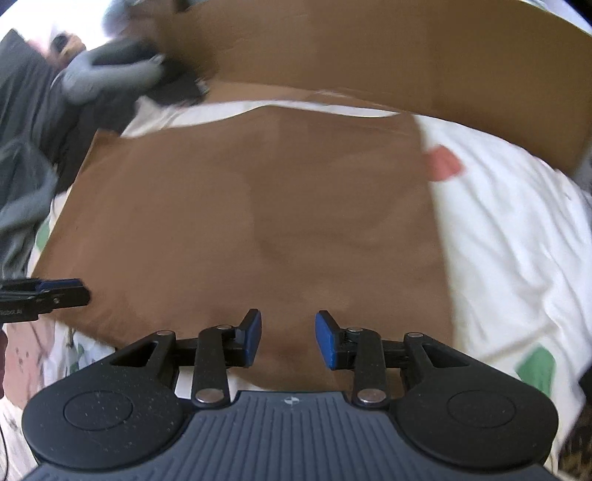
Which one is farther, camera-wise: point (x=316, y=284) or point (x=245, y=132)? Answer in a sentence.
The farther one is point (x=245, y=132).
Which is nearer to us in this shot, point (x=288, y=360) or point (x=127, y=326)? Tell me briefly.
Closer: point (x=288, y=360)
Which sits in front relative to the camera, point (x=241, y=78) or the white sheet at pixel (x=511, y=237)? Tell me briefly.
Closer: the white sheet at pixel (x=511, y=237)
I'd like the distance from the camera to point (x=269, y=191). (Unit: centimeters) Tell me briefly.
Approximately 27.8 centimeters.
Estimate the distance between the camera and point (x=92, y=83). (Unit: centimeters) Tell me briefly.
38.1 centimeters or so.
